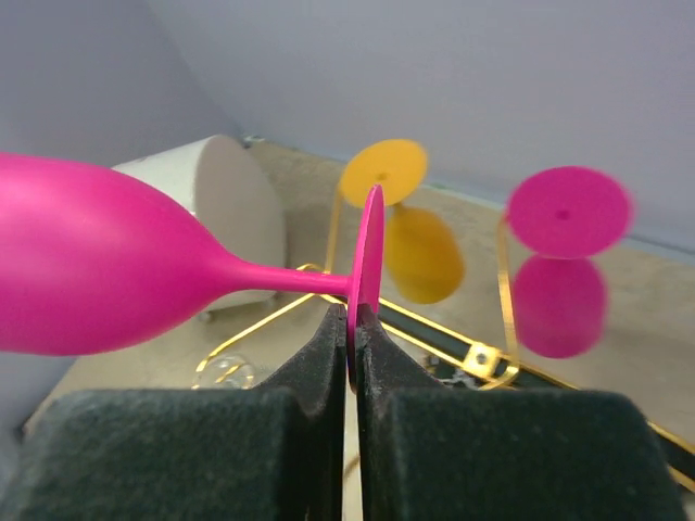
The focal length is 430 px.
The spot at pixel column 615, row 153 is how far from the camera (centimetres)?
About 46.3 cm.
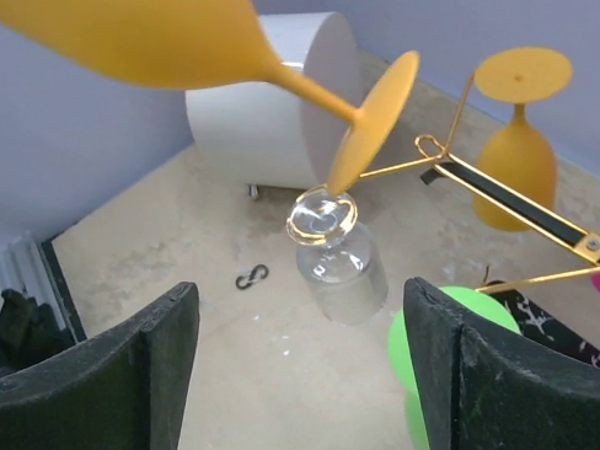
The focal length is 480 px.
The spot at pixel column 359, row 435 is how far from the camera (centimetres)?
About 53.4 cm.
